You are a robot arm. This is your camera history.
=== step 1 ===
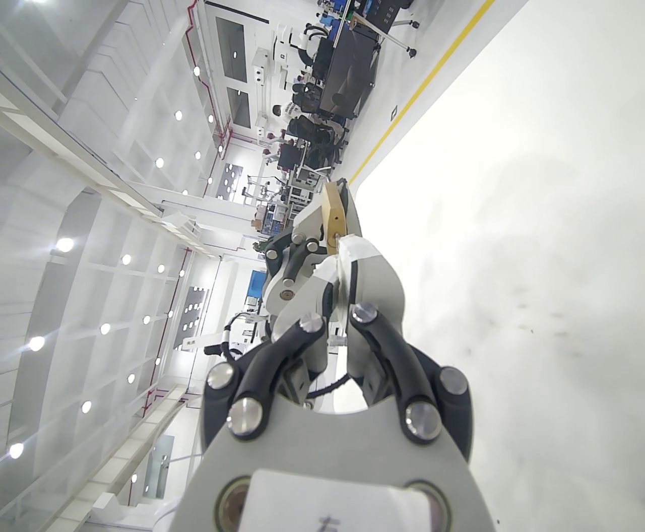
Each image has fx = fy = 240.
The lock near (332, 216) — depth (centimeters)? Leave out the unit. 21.2
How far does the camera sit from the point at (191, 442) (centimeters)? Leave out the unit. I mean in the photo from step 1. 527.7
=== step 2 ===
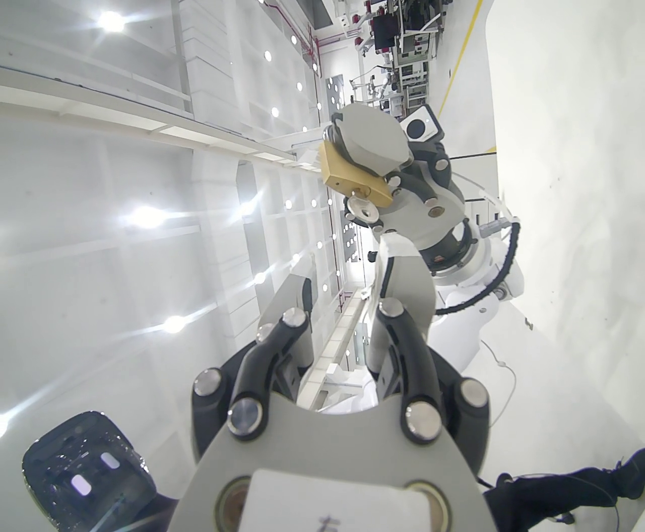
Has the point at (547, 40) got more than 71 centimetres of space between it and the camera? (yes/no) No.
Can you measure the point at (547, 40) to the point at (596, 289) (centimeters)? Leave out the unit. 33.3
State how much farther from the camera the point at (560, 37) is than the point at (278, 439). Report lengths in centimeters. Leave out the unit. 20.8
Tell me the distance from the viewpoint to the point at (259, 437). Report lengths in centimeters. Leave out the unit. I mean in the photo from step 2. 6.5
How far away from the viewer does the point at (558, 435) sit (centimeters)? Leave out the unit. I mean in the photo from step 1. 15.8
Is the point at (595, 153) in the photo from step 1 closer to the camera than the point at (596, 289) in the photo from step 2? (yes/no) Yes.
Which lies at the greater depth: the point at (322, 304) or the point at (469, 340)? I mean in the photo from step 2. point at (322, 304)
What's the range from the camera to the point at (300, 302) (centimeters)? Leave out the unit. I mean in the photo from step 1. 12.0
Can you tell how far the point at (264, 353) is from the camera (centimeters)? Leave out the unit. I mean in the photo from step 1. 9.0
